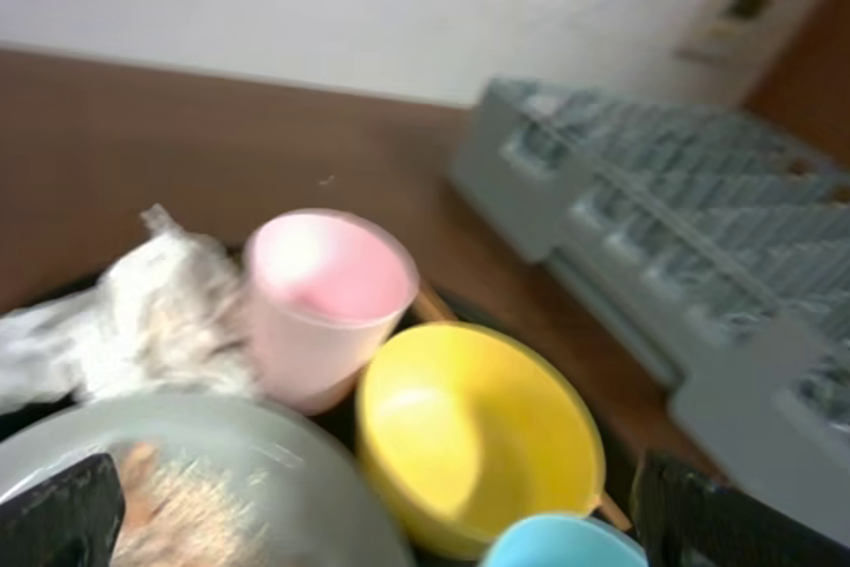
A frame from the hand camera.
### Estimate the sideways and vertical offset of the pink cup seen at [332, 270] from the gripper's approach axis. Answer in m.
left: 0.026, down: 0.042

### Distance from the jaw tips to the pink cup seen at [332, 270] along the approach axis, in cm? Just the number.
19.1

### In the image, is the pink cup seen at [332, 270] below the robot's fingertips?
no

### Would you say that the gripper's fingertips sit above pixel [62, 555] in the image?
yes

